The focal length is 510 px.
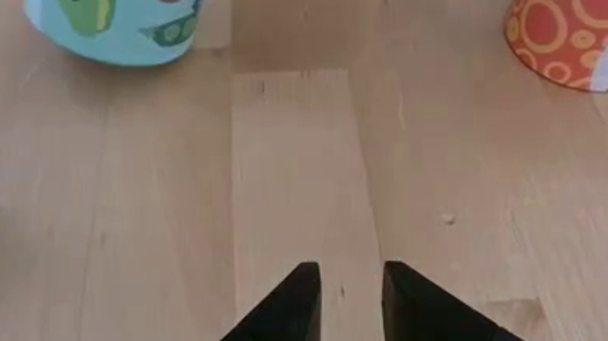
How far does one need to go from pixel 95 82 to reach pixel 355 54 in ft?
0.341

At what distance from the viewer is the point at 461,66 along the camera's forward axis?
207mm

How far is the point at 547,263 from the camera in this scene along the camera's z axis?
0.162m

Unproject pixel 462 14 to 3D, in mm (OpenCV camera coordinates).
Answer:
(69, -67, 223)

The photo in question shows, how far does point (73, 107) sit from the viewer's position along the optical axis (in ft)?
0.630

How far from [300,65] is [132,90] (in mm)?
66

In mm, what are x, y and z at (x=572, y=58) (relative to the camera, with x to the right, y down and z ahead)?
(101, -42, 192)

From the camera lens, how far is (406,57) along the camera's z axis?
0.209 meters

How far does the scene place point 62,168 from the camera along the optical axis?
17.8 cm

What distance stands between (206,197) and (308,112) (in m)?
0.051

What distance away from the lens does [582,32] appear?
0.183m

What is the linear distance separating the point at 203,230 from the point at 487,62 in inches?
5.20

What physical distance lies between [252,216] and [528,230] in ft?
0.302

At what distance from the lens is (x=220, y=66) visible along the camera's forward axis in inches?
8.05

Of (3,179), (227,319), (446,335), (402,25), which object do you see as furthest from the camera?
(402,25)

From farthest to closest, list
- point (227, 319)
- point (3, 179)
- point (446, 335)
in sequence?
1. point (3, 179)
2. point (227, 319)
3. point (446, 335)

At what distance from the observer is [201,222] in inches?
6.59

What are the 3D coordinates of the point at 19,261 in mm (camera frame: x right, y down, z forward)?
(-90, 29, 159)

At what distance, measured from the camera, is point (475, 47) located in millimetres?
213

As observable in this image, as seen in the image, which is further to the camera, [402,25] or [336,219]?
[402,25]

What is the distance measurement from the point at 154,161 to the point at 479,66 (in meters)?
0.133

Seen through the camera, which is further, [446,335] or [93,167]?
[93,167]

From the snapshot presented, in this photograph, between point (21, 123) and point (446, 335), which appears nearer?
point (446, 335)
